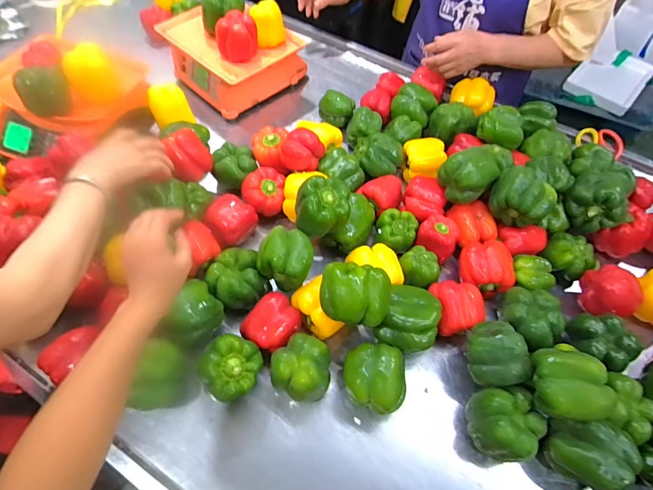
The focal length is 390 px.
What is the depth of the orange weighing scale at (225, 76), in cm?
99.7
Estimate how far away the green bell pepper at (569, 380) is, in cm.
55.0
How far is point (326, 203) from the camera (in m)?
0.649
